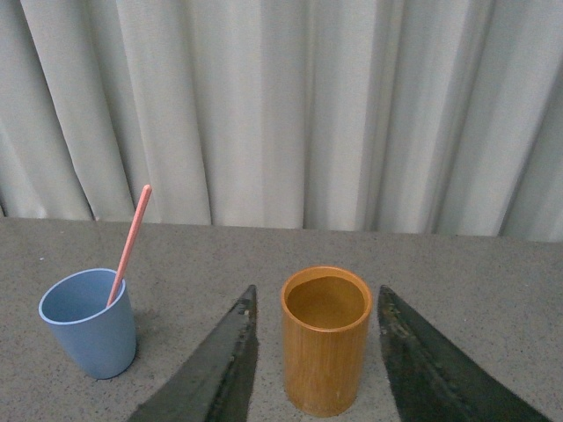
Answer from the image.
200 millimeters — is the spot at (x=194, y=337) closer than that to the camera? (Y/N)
N

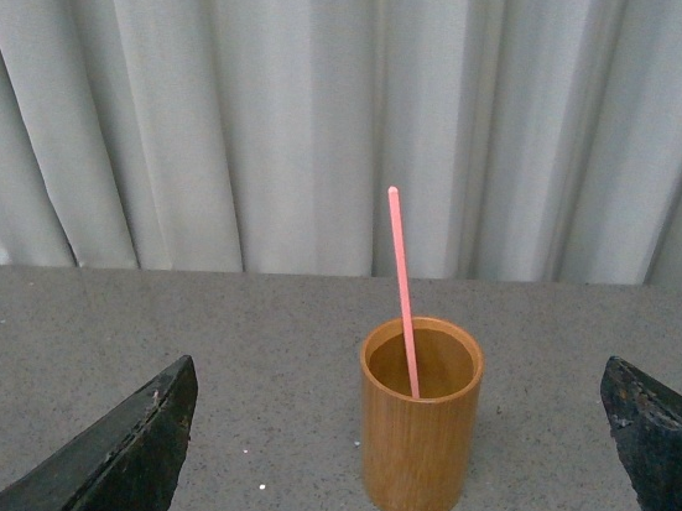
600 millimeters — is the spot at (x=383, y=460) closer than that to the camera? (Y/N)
Y

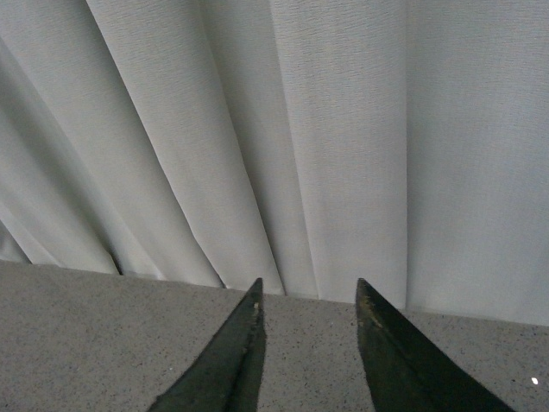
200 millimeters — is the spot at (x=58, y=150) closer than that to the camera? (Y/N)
N

